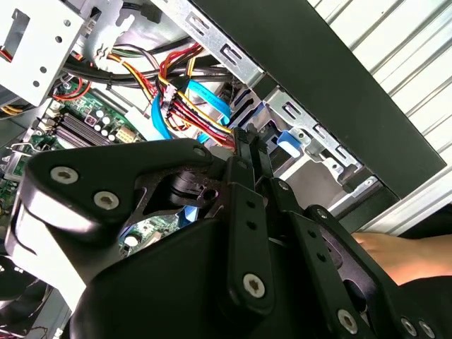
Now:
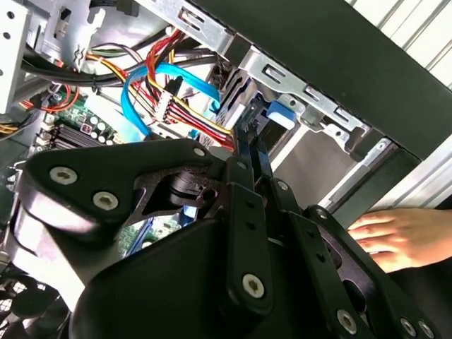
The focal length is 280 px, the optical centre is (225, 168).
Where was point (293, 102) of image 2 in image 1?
[301, 135]
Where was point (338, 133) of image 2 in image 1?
[334, 166]
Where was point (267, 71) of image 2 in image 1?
[286, 107]
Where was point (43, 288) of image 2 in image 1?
[20, 271]
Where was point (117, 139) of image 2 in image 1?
[120, 135]
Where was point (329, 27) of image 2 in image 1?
[344, 81]
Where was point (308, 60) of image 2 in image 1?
[323, 104]
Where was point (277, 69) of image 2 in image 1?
[295, 107]
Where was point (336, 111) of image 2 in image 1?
[337, 148]
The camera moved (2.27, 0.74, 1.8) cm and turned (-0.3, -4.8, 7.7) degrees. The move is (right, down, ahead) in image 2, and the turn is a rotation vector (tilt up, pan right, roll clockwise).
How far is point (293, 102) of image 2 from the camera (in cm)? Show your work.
Match in image 1: (301, 135)
Lens distortion: small
With the camera's turn undone = (301, 135) rotated by (0.3, 4.8, -7.7) degrees = (321, 121)
Parallax in x = 321 − 293 = 28 px
Pixels from centre = 321 − 225 = 96 px
Depth = (focal length × move right − pixels from centre × move ahead) ÷ parallax = (280 × 2.27 − 96 × 1.8) ÷ 28 = (635.6 − 172.8) ÷ 28 = 462.8 ÷ 28 = 16.5 cm
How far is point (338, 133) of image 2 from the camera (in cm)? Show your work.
Match in image 1: (334, 166)
Lens distortion: small
With the camera's turn undone = (334, 166) rotated by (0.3, 4.8, -7.7) degrees = (361, 148)
Parallax in x = 361 − 338 = 23 px
Pixels from centre = 361 − 225 = 136 px
Depth = (focal length × move right − pixels from centre × move ahead) ÷ parallax = (280 × 2.27 − 136 × 1.8) ÷ 23 = (635.6 − 244.8) ÷ 23 = 390.8 ÷ 23 = 17.0 cm
